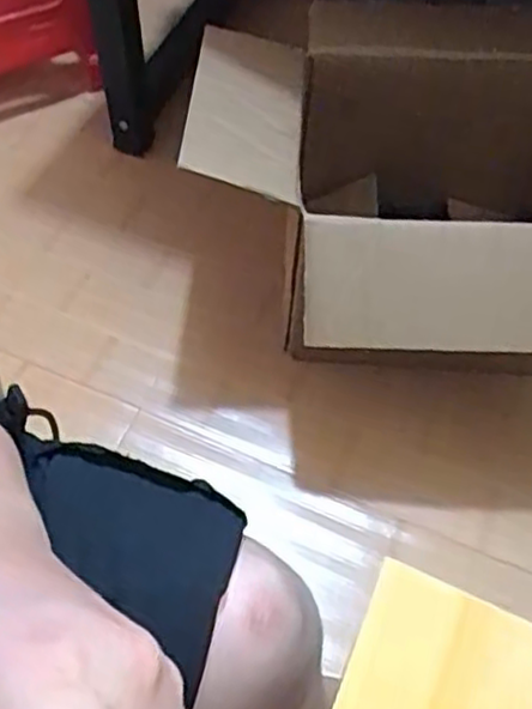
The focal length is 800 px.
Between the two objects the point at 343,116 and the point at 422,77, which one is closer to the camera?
the point at 422,77

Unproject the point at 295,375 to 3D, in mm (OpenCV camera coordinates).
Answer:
(36, 25, 1033)

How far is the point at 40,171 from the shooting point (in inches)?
49.69

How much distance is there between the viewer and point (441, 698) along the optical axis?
1.141ft

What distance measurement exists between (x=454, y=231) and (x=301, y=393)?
310mm

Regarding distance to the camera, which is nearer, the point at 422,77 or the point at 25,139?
the point at 422,77

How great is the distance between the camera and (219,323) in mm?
1105

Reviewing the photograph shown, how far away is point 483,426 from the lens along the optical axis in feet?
3.175

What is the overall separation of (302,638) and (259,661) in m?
0.029

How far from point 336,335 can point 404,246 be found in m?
0.113

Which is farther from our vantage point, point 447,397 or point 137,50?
point 137,50

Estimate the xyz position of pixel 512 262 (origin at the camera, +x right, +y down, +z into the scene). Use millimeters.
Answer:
(238, -91, 796)

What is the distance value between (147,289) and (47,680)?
948 mm

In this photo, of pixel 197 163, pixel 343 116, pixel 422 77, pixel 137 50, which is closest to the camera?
pixel 197 163

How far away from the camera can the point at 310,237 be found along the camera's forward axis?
819 millimetres

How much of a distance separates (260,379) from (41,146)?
55.9 cm

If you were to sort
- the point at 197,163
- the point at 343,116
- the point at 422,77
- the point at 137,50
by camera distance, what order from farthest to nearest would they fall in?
the point at 137,50 > the point at 343,116 > the point at 422,77 > the point at 197,163

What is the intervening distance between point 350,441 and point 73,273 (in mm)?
451

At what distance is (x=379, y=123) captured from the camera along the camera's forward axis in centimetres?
107.0

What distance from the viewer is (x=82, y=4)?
1.194 m

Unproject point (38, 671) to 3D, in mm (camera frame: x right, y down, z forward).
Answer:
(-42, 58, 150)

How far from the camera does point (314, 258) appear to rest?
0.815 metres

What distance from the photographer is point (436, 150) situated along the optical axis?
104.7 centimetres
